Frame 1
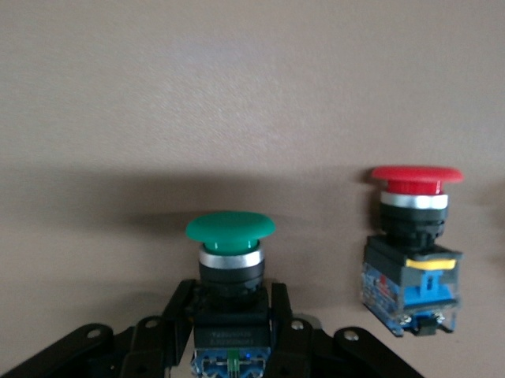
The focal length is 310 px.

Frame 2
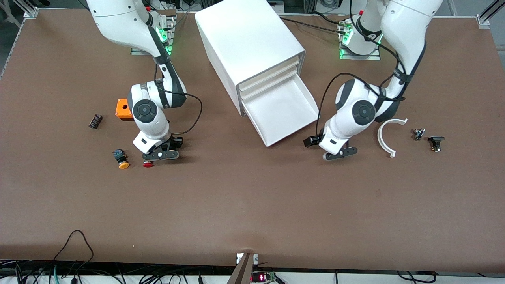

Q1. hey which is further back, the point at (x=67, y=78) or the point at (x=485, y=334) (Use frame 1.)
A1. The point at (x=485, y=334).

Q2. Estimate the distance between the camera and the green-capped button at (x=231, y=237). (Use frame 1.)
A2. About 5.2 inches.

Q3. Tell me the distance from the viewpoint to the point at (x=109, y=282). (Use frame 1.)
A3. About 6.1 inches.

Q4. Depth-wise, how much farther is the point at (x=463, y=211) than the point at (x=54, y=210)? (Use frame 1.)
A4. About 1.1 inches.

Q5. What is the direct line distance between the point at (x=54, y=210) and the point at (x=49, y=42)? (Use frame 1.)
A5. About 3.1 inches.

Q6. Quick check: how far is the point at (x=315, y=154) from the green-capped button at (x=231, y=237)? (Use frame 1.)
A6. About 2.5 inches.

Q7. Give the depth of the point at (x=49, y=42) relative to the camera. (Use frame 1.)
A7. About 5.5 inches.

